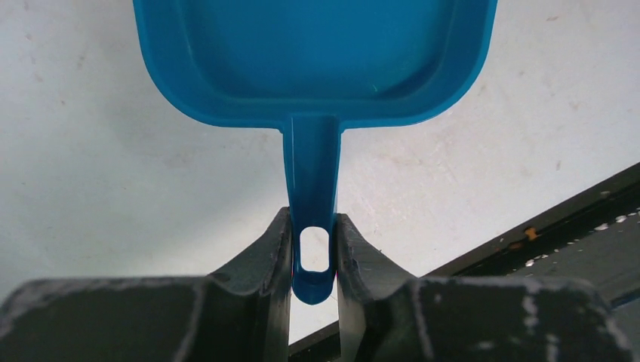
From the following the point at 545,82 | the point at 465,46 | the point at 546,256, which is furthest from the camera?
the point at 546,256

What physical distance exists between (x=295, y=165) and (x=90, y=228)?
21.6cm

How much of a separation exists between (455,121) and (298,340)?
205 millimetres

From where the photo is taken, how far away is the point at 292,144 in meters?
0.116

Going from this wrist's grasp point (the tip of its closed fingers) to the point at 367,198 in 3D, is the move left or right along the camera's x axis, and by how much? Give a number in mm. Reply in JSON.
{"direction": "right", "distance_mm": 35}

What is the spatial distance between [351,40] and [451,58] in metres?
0.038

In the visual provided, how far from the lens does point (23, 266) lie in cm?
25.6

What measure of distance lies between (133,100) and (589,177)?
321 mm

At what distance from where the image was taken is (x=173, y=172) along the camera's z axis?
0.235 metres

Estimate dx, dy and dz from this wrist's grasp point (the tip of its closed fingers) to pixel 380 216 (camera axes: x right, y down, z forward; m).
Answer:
(0.044, 0.007, 0.085)

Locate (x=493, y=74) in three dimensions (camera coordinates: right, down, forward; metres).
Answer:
(0.113, -0.071, 0.211)

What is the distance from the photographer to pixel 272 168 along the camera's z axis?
0.758 feet

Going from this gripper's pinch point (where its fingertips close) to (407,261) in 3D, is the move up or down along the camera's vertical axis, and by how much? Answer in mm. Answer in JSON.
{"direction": "down", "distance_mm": 41}

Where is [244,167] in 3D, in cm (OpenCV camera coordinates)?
(-5.5, -1.0, 23.2)

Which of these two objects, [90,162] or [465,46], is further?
[90,162]

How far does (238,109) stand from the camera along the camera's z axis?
120 millimetres

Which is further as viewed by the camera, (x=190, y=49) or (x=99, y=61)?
(x=99, y=61)

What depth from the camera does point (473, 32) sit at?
0.111 metres

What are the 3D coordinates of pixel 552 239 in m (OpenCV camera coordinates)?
(0.168, 0.042, 0.234)

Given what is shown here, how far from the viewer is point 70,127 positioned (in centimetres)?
23.1

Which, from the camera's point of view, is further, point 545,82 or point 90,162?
point 90,162

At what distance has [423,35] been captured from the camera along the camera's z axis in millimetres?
123

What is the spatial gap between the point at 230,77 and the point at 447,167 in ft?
0.526

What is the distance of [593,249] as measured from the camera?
229 millimetres

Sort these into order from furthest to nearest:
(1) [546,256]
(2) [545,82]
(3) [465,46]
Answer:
(1) [546,256] > (2) [545,82] > (3) [465,46]

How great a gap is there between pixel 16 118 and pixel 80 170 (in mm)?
55

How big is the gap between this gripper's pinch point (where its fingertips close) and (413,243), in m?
0.115
